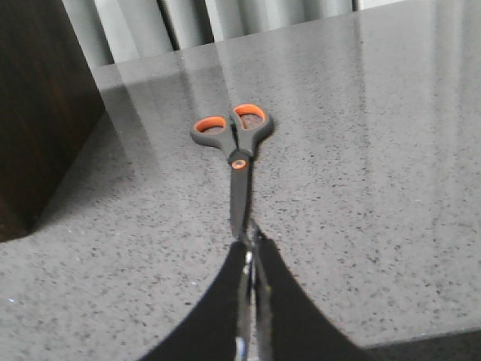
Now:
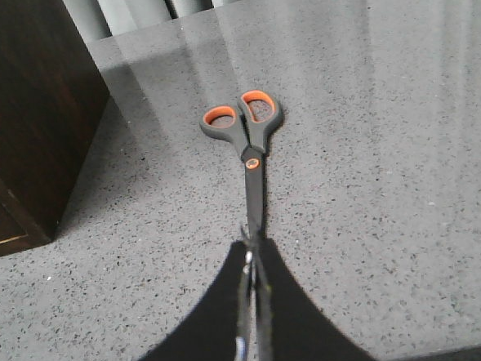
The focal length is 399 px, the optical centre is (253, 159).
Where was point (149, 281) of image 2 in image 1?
[122, 271]
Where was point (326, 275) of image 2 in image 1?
[307, 264]
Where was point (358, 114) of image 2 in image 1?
[346, 125]
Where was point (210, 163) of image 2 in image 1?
[197, 166]
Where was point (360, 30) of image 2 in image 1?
[352, 59]
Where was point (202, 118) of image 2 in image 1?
[192, 127]
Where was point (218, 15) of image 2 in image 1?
[218, 48]
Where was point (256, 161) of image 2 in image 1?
[242, 162]
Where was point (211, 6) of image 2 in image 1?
[212, 41]
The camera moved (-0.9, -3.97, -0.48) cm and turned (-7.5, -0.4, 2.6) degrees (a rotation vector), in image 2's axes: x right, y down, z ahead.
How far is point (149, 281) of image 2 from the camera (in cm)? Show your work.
Match in image 1: (122, 271)
Lens distortion: small
Corrected for the turn = (122, 271) rotated by (7.5, 0.4, -2.6) degrees = (133, 222)
Parallax in y = 222 − 281 = -59 px
Pixels from centre = 222 − 159 = 63 px
Depth = (focal length × move down − pixels from centre × move ahead) / parallax = (399 × (-3.97) − 63 × (-0.48)) / (-59) = (-1584.03 − (-30.24)) / (-59) = -1553.79 / (-59) = 26.3 cm
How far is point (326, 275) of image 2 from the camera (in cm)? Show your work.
Match in image 1: (307, 264)
Lens distortion: small
Corrected for the turn = (307, 264) rotated by (7.5, 0.4, -2.6) degrees = (312, 207)
Parallax in y = 207 − 275 = -68 px
Pixels from centre = 207 − 159 = 48 px
Depth = (focal length × move down − pixels from centre × move ahead) / parallax = (399 × (-3.97) − 48 × (-0.48)) / (-68) = (-1584.03 − (-23.04)) / (-68) = -1560.99 / (-68) = 23.0 cm
